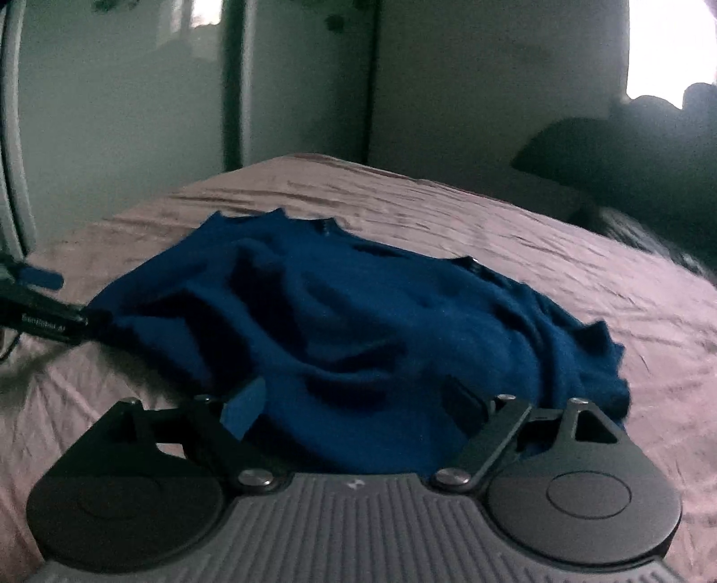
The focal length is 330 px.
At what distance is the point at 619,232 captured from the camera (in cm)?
78.4

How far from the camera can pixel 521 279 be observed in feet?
1.216

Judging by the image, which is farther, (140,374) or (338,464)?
(140,374)

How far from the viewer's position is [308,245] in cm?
33.9

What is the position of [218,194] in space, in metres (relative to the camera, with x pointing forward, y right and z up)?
(0.495, -0.238, 0.186)

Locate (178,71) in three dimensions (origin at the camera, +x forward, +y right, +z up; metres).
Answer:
(0.677, -0.529, 0.675)

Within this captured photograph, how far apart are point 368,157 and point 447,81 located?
1.815 ft

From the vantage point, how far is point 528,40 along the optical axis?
1.016 metres

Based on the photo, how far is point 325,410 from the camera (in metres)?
0.189

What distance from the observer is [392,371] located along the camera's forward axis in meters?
0.205

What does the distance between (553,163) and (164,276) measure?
1.531 meters

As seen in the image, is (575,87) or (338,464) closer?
(338,464)

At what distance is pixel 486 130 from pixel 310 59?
0.830 meters

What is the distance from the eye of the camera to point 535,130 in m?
1.203

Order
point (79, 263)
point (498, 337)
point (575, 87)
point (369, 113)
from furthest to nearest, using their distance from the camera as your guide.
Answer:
point (369, 113) > point (575, 87) > point (79, 263) > point (498, 337)

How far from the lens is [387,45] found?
1.266 m

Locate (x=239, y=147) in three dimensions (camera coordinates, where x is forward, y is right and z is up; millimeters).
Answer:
(1010, -429, 551)

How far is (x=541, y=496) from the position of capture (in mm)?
48

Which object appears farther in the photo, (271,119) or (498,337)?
(271,119)

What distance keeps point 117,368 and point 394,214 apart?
41.6 cm

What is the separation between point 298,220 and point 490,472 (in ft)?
1.271

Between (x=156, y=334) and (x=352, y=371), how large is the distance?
146mm

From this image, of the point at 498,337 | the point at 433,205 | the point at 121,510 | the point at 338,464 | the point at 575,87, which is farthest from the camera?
the point at 575,87
